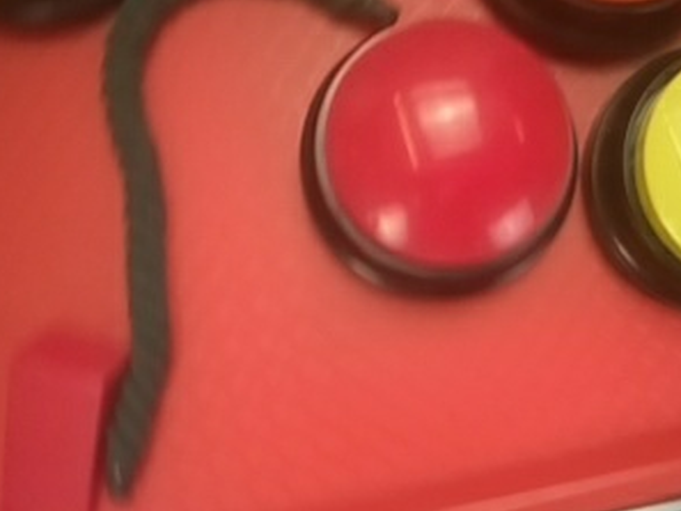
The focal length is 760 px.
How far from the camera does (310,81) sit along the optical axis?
256 millimetres

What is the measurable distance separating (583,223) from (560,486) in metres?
0.09

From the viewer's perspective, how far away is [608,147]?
231 millimetres

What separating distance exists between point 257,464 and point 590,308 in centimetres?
12.0

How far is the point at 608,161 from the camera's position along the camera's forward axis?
0.23 m

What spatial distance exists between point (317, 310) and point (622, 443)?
0.358 ft

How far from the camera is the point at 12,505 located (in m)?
0.24

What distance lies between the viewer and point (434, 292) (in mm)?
237

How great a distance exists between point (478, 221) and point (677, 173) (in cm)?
6.0

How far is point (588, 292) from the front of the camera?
0.24 meters

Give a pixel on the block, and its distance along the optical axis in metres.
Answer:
[56, 434], 0.235 metres

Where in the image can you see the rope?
(136,260)

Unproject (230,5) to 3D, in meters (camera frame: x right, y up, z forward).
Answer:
(-0.036, 0.082, 0.260)

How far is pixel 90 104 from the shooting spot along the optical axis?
258 millimetres

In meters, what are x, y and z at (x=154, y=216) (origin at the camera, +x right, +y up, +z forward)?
(-0.059, 0.012, 0.249)

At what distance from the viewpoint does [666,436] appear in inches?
9.28
